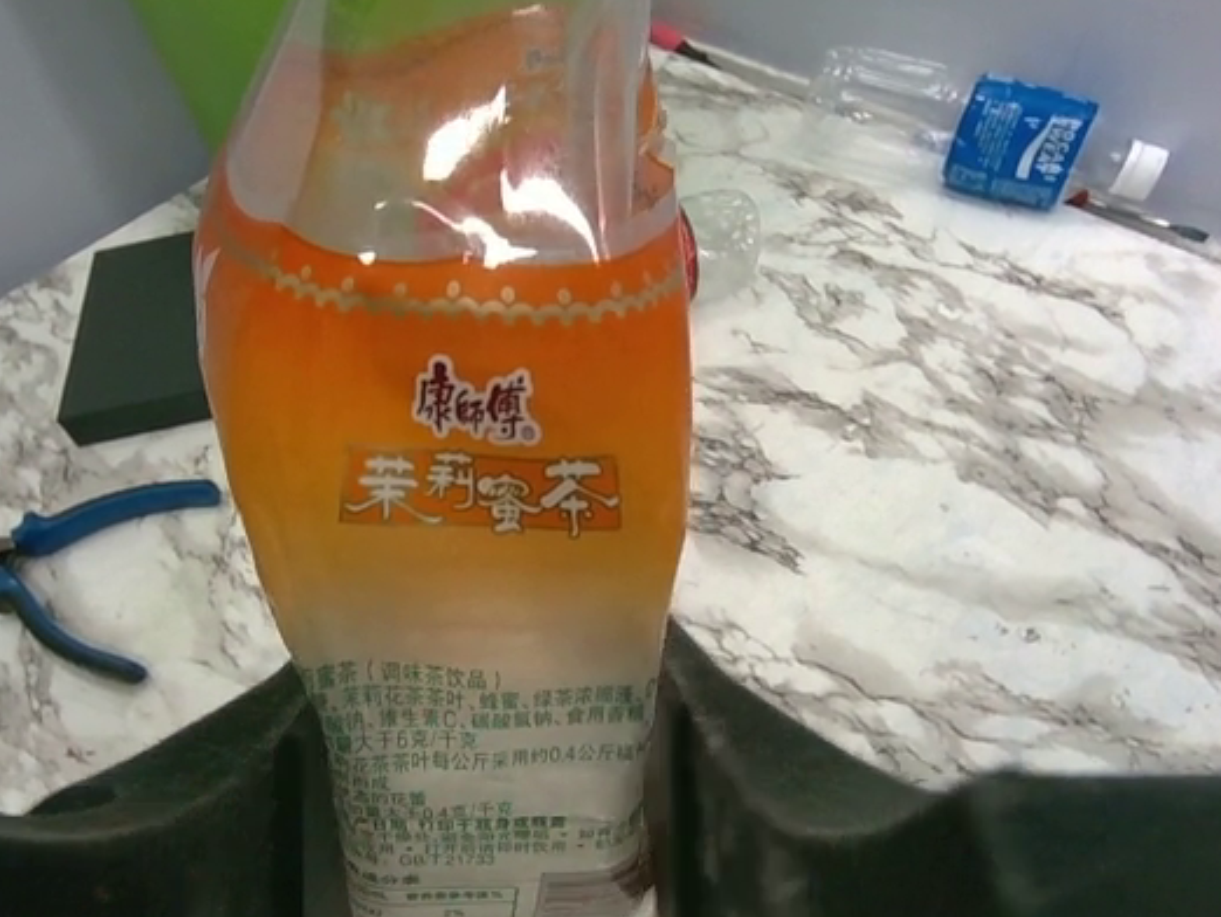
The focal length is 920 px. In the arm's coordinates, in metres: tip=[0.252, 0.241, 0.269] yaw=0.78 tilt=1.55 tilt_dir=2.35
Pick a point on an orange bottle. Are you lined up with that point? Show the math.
Orange bottle: pixel (443, 277)
Going straight down, the gripper lands at: (516, 625)
Gap right in the picture ≈ 0.005 m, ignoring height (the point only appears left of the landing spot because of the viewpoint)
Gap up in the picture ≈ -0.012 m, ignoring height (the point only appears above the landing spot because of the viewpoint)
Picture right, in the arm's axes = (cos(yaw), sin(yaw)) = (cos(0.78), sin(0.78)) = (0.711, 0.703)
Picture up, in the arm's axes = (-sin(yaw), cos(yaw)) = (-0.703, 0.711)
Move = gap right × picture right + gap up × picture up = 0.005 × (0.711, 0.703) + (-0.012) × (-0.703, 0.711) = (0.012, -0.005) m
Goal = tip + move = (0.252, 0.241) + (0.012, -0.005) = (0.264, 0.236) m
Length of the move = √(0.012² + (-0.005)²) = 0.013 m
Lined up (within 0.02 m)? 0.013 < 0.02, so yes
